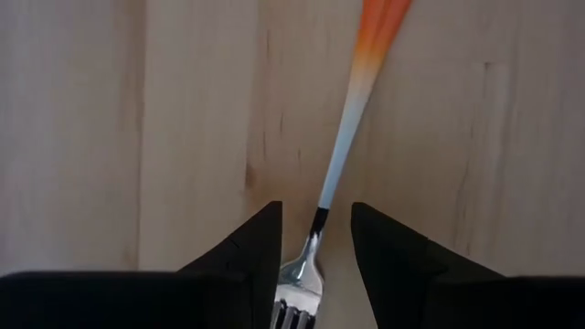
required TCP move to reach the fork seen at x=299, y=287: left 0.8 centimeters, down 3.2 centimeters, forward 0.1 centimeters
